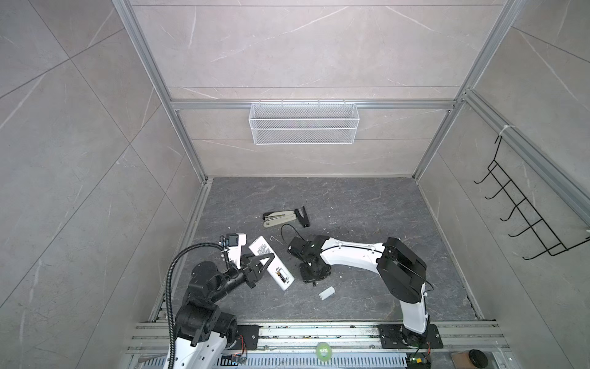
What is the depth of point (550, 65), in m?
0.61
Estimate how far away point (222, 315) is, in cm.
67.8
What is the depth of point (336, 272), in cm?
89.6
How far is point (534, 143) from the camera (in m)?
0.65
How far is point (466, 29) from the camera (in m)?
0.76
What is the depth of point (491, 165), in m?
0.79
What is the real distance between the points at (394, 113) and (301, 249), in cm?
72.6
